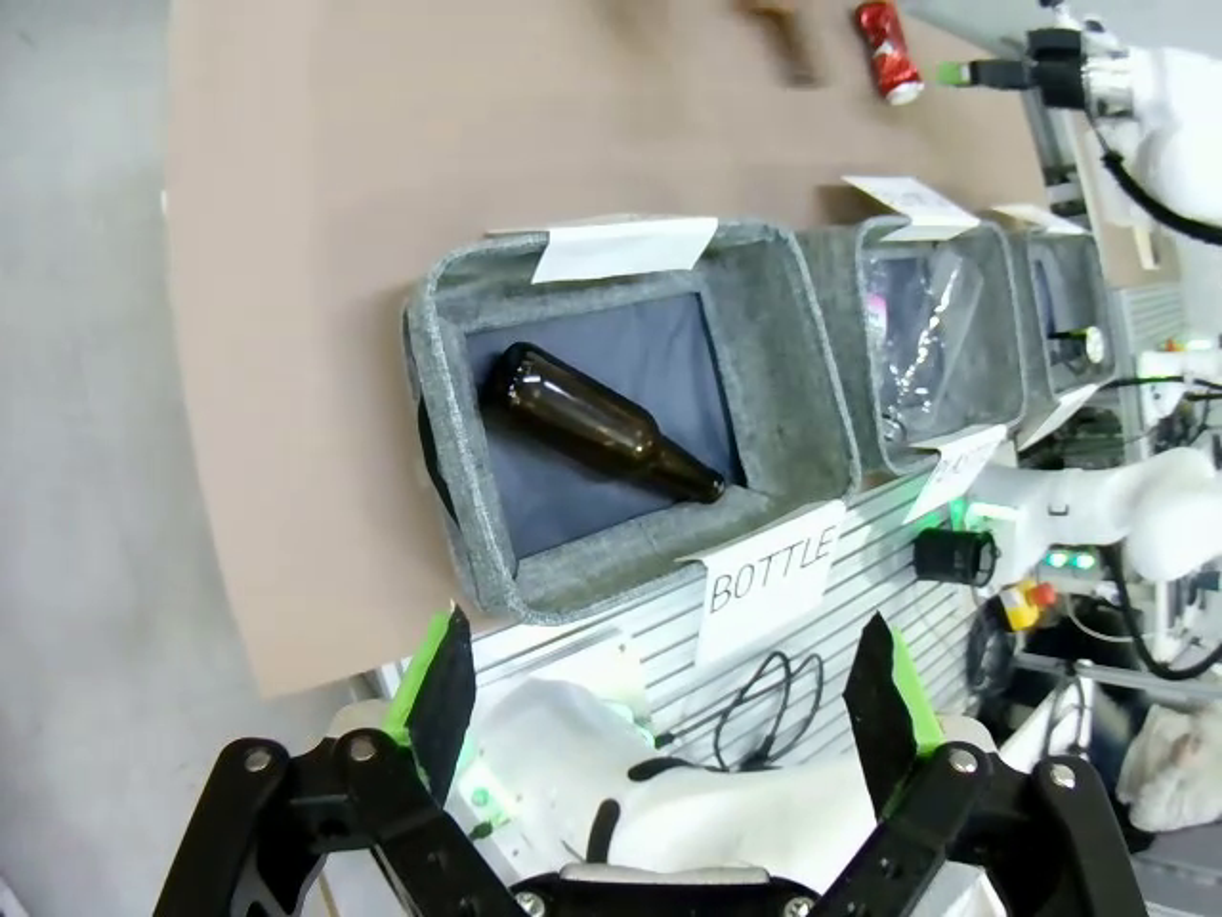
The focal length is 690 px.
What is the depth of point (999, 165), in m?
0.846
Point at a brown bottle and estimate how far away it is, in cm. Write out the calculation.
Location: (554, 402)
Edge pixels: (588, 465), (625, 399)
Span in the image = √((625 - 588)² + (465 - 399)²) = 76 px
Physical span ≈ 5.1 cm
Depth = focal length × physical span / span in the image = 690 × 5.1 / 76 = 46.3 cm
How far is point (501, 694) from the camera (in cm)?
61.5
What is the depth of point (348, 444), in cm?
42.1
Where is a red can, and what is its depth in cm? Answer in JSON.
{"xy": [898, 77], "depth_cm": 66.5}
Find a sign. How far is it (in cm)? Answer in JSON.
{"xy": [766, 581], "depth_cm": 46.9}
